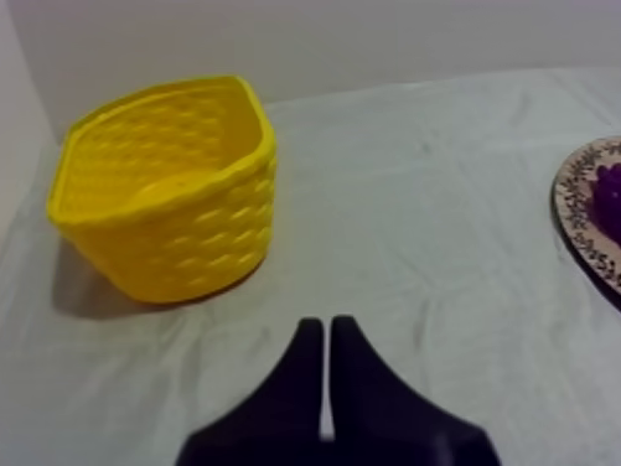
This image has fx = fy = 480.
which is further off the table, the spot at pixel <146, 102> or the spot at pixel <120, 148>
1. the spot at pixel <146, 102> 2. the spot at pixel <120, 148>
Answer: 1.
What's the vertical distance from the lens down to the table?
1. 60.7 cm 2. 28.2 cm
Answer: 2.
